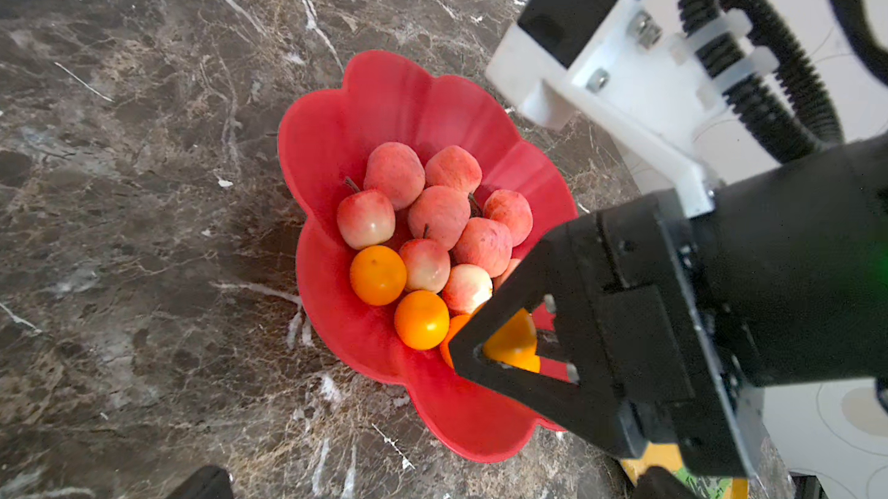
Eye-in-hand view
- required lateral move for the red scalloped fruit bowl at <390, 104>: left
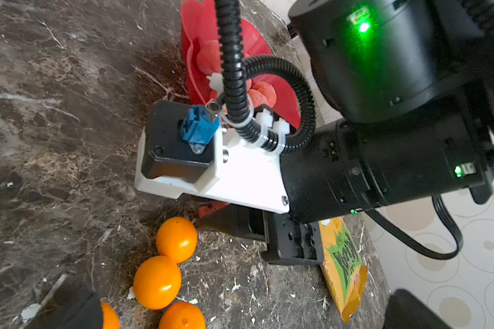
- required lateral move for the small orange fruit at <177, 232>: left
